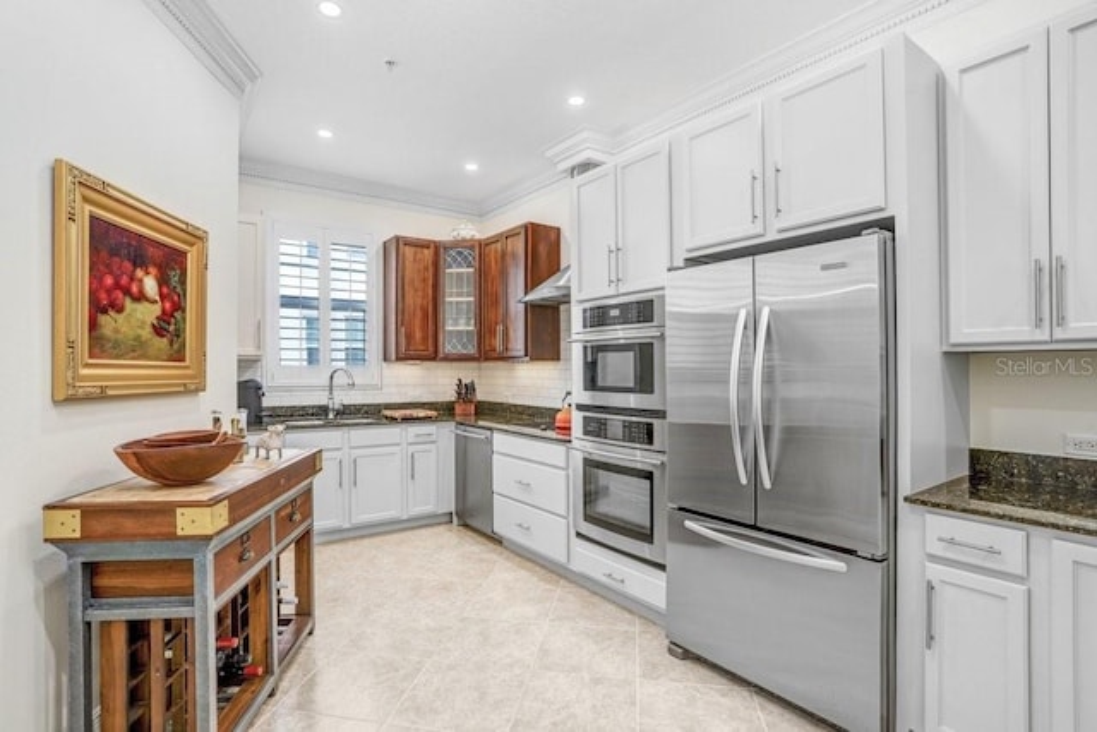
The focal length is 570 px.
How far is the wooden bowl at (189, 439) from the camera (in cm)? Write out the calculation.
Edges: (141, 442), (227, 434)
Physical span ≈ 32.6 cm
Span in pixels = sqrt((227 - 141)^2 + (442 - 434)^2) = 86 px
Distance = focal length * physical span / span in pixels = 570 * 32.6 / 86 = 216.1 cm
